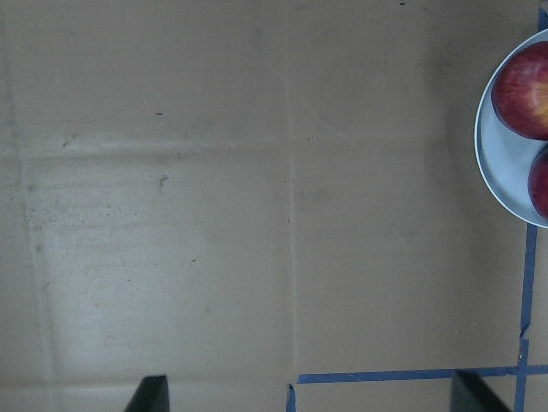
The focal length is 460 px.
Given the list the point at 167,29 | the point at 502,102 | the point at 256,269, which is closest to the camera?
the point at 502,102

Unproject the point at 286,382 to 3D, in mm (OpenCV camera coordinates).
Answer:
(13, 179, 466)

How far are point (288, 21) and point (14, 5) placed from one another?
0.241m

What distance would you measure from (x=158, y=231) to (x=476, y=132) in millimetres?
307

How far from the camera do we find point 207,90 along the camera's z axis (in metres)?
0.421

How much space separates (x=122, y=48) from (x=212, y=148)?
118 millimetres

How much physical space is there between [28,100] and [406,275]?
389 mm

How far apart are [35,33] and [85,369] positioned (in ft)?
1.054

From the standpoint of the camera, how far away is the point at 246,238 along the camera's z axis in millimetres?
442

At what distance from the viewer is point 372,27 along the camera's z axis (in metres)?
0.414

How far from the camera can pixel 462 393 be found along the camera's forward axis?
0.134 m

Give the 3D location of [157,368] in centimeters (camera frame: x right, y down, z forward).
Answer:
(-11.7, 16.3, 46.2)

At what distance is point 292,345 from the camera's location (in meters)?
0.459

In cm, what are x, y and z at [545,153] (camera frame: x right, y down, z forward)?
(24.2, -4.7, 40.9)

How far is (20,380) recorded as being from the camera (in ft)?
1.518

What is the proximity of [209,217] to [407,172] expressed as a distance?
19.2 cm

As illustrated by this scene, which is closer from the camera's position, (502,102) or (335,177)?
(502,102)

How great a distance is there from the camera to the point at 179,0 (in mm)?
408

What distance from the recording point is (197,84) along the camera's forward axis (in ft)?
1.377

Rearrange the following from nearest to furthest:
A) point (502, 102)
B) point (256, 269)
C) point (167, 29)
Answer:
point (502, 102) < point (167, 29) < point (256, 269)

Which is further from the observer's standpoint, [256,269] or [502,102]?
[256,269]

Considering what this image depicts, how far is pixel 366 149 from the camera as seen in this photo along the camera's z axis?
0.430 metres

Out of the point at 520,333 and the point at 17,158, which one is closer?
the point at 17,158
